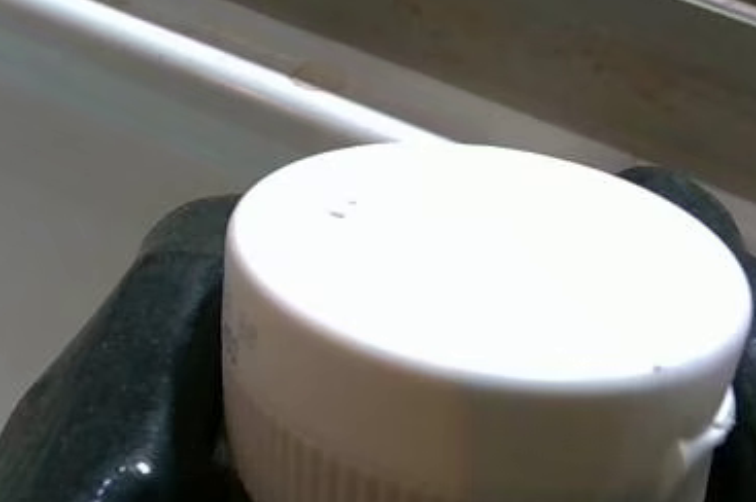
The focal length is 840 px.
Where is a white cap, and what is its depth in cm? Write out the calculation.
Position in the image: (483, 340)
Opposite edges: (226, 351), (731, 407)
Size in pixels = sqrt((731 - 226)^2 + (407 - 351)^2) = 508 px
True size ≈ 3.6 cm
Distance = focal length * true size / size in pixels = 840 * 3.6 / 508 = 6.0 cm
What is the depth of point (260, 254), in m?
0.060
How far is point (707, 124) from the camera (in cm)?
16.2
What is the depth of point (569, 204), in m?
0.071
